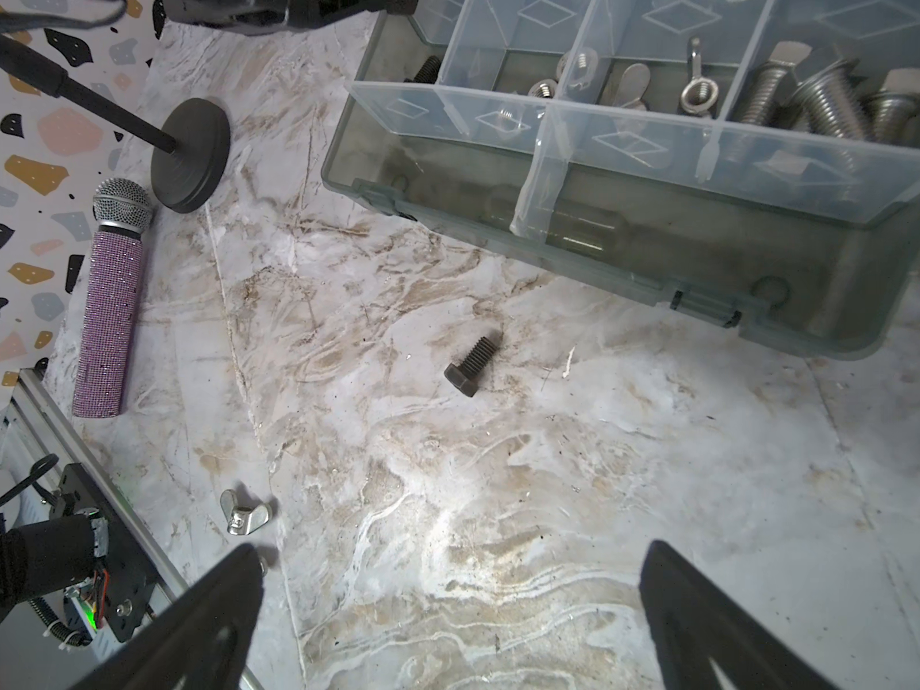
1. Which direction, left or right, would a camera pan that heads toward the silver screw seen at (895, 102)?
Right.
2. A curtain drawn across the picture starting from the right side would cover which first, the silver screw seen at (895, 102) or the black screw seen at (462, 375)?
The silver screw.
